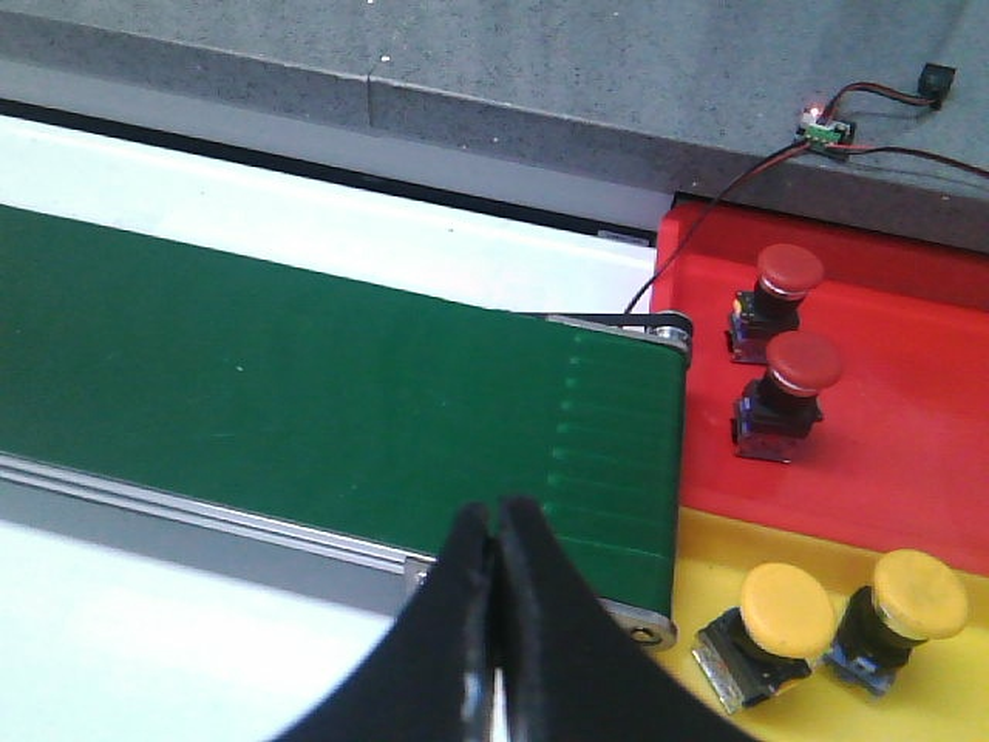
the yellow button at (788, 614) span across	3.7 cm
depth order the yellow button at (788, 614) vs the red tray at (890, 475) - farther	the red tray
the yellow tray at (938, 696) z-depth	36.3 cm
